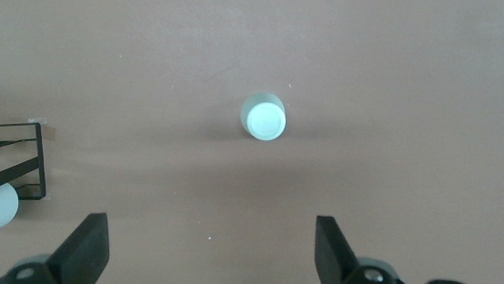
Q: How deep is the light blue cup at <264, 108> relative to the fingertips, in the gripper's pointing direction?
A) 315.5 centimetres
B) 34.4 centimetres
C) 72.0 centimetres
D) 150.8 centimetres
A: B)
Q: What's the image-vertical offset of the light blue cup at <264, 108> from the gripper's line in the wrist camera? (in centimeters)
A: 0.2 centimetres up
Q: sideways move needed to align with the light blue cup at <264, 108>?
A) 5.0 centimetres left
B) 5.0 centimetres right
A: B)
